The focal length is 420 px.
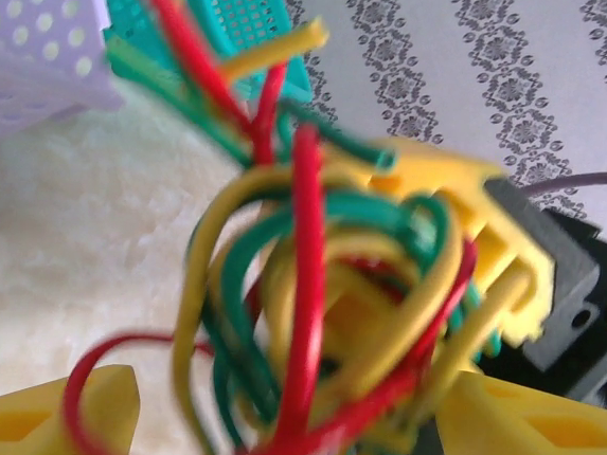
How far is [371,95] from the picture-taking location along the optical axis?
626 mm

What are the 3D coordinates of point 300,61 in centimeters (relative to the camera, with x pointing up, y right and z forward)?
(19.4, -0.4, 49.1)

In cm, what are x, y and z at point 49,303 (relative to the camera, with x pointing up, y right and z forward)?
(-3.9, -13.2, 20.8)

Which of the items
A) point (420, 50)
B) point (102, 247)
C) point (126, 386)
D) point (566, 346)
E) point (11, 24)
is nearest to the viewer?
point (126, 386)

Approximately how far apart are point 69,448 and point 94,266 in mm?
200

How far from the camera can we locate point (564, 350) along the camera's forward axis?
0.350ft

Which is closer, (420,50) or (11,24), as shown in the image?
(11,24)

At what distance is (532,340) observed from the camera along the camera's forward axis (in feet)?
0.33

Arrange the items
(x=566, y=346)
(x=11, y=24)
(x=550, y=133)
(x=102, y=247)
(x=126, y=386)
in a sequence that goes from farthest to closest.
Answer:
(x=550, y=133) > (x=102, y=247) > (x=11, y=24) > (x=566, y=346) > (x=126, y=386)

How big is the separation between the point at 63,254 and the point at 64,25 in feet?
0.38

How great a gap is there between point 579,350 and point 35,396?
0.404 feet

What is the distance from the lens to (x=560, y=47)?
1.814ft

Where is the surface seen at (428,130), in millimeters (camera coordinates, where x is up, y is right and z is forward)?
(137, 177, 603)

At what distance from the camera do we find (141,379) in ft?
0.82

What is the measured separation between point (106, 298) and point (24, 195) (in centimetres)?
7.4

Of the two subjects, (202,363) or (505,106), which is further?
(505,106)

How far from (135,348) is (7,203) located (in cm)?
11.2

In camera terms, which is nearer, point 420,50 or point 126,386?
point 126,386

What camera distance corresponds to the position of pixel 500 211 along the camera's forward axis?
0.09 m

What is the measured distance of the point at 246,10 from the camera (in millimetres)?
489

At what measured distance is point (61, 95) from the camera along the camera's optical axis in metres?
0.15

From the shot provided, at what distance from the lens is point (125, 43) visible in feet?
0.98

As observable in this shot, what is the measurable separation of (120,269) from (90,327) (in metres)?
0.05
